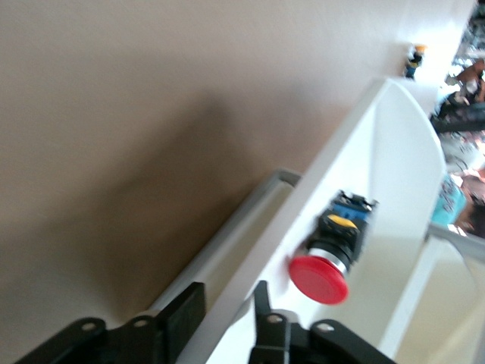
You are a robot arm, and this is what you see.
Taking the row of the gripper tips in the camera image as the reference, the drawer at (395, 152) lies above it.
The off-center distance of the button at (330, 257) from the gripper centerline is 6.4 centimetres right.
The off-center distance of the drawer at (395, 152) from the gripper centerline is 14.7 centimetres right.
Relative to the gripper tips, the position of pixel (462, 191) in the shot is higher.
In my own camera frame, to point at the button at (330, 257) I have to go up.
